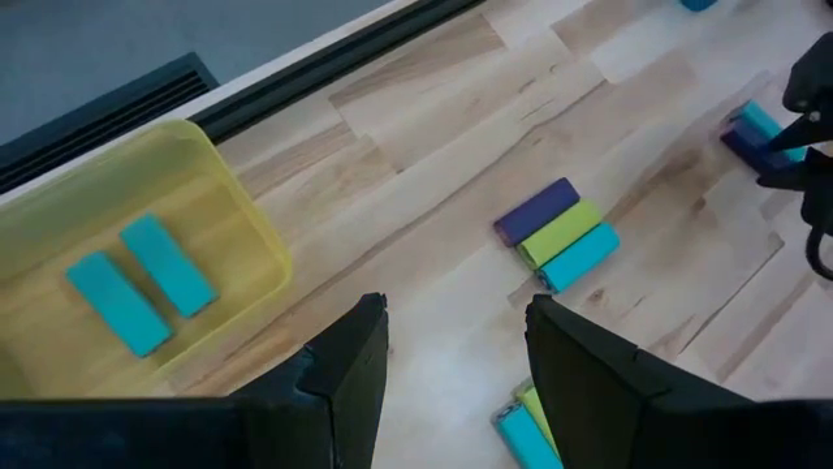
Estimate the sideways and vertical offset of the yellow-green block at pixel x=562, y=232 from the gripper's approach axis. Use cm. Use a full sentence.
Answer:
The in-plane displacement from the gripper axis to the yellow-green block at pixel x=562, y=232 amounts to 10.7 centimeters to the right and 5.8 centimeters down.
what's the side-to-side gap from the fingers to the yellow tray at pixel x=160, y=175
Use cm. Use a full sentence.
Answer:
Measured left/right from the fingertips, the yellow tray at pixel x=160, y=175 sits 19.3 centimeters to the left.
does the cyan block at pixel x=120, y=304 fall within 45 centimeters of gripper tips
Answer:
Yes
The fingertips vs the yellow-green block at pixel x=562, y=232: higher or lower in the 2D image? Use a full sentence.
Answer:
In the 2D image, the fingertips appear lower than the yellow-green block at pixel x=562, y=232.
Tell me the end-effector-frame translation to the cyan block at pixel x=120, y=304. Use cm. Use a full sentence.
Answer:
The TCP reaches the cyan block at pixel x=120, y=304 after a tool-frame translation of 20.8 centimeters to the left, 7.9 centimeters down and 14.6 centimeters forward.
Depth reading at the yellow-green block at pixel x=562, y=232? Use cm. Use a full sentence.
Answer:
The yellow-green block at pixel x=562, y=232 has a depth from the camera of 34.8 centimeters.
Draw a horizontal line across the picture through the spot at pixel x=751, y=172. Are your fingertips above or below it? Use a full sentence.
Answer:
In the picture, the fingertips are below the spot at pixel x=751, y=172.
